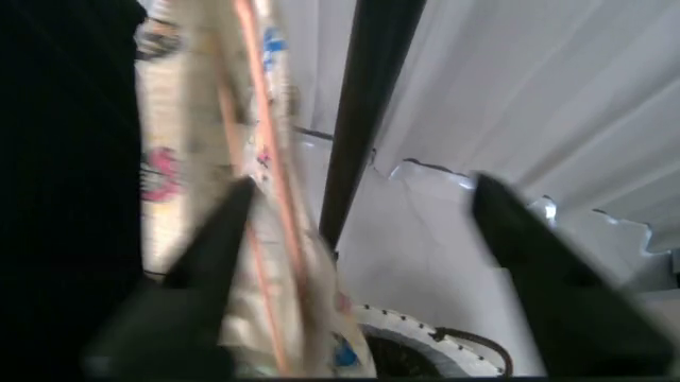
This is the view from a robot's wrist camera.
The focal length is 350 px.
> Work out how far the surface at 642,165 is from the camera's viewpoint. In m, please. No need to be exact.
~1.00 meters
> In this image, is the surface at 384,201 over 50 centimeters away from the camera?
yes
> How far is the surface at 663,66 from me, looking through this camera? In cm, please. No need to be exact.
~73 centimeters
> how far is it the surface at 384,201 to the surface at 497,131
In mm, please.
~433 millimeters
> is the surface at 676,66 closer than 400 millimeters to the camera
no
